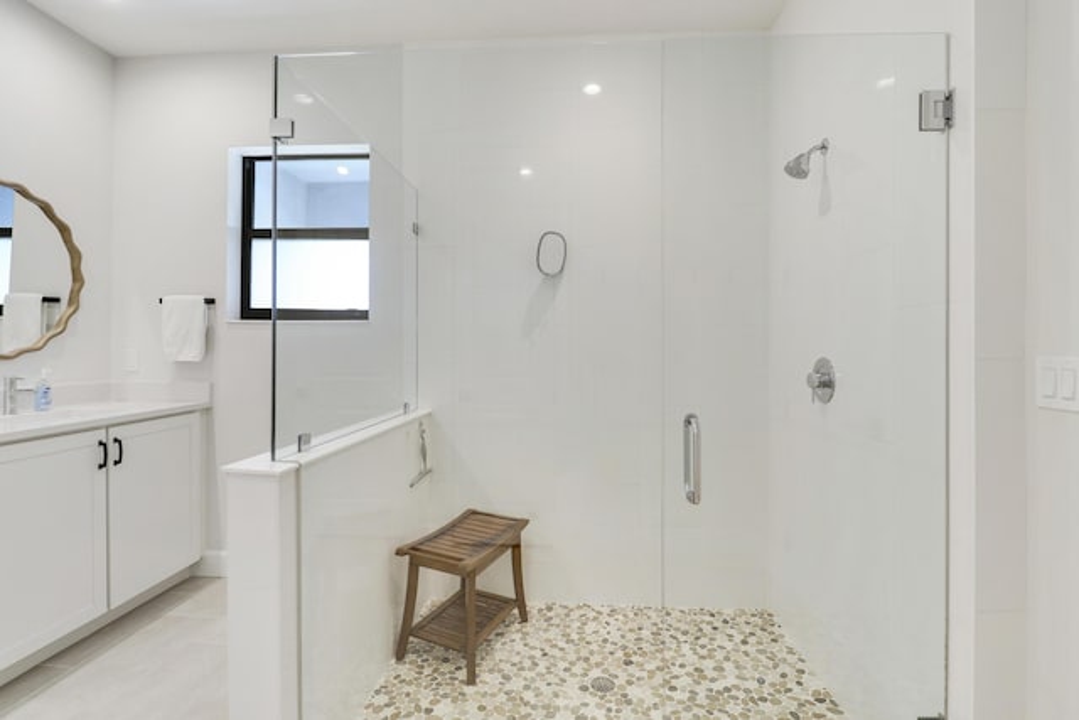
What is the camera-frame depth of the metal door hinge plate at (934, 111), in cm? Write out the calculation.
Opposite edges: (936, 89), (936, 132)
Real span across the line of sight ≈ 10.3 cm
Span in the image = 132 - 89 = 43 px
Focal length ≈ 540 px
Distance from the camera = focal length × real span / span in the image = 540 × 10.3 / 43 = 129.3 cm
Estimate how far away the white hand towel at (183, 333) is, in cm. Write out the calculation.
Opposite edges: (183, 295), (183, 362)
Real span across the line of sight ≈ 33.5 cm
Span in the image = 362 - 295 = 67 px
Distance from the camera = focal length × real span / span in the image = 540 × 33.5 / 67 = 270.0 cm
